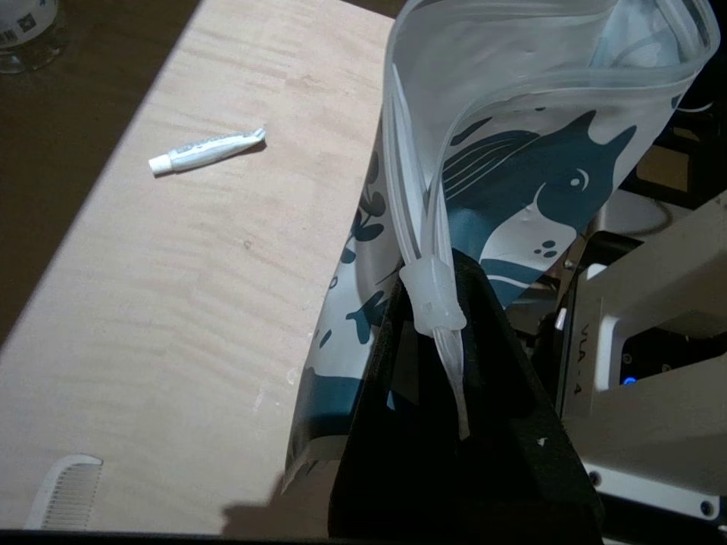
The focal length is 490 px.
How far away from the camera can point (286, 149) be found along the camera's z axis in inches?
13.10

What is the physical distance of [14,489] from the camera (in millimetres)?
247

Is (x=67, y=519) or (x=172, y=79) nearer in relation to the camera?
(x=67, y=519)

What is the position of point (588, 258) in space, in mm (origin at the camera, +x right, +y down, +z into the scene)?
(214, -13, 455)

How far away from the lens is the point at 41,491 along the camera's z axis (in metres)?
0.25

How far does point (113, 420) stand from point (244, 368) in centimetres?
6.9

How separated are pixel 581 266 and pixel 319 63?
0.971 ft

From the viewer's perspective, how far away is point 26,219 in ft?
0.96

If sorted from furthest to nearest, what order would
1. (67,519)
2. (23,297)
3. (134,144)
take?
(134,144)
(23,297)
(67,519)

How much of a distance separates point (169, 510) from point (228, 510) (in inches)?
1.12

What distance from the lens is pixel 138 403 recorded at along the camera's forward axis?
267mm

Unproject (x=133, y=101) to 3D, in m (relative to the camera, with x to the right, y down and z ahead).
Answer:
(-0.148, -0.110, 0.330)

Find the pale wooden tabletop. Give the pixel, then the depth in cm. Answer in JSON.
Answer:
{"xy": [161, 302], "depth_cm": 28.7}

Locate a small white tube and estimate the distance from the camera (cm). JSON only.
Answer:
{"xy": [207, 151], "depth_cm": 31.2}

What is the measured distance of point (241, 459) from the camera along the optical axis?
0.26 metres

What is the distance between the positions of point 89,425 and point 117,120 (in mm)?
187

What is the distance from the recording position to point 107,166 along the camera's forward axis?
312 millimetres

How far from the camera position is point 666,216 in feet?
1.51

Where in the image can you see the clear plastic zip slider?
(434, 299)

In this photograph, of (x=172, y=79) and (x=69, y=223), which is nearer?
(x=69, y=223)
